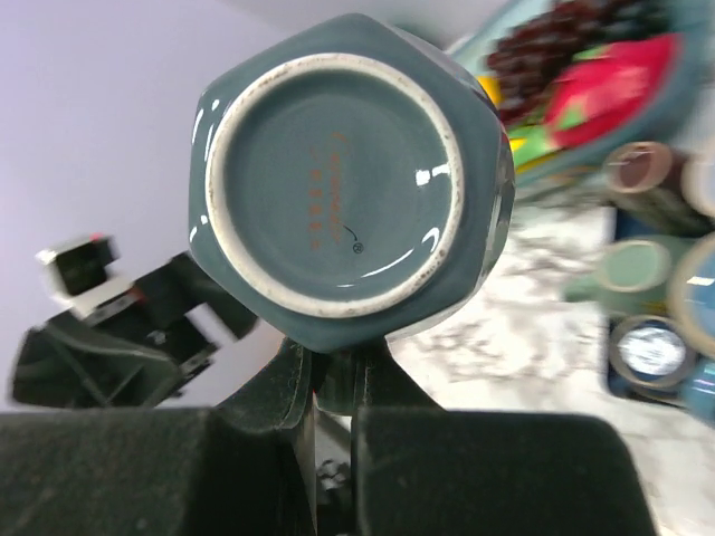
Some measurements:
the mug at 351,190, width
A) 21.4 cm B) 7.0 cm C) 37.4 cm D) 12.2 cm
B
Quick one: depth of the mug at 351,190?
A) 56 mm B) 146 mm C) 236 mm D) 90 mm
D
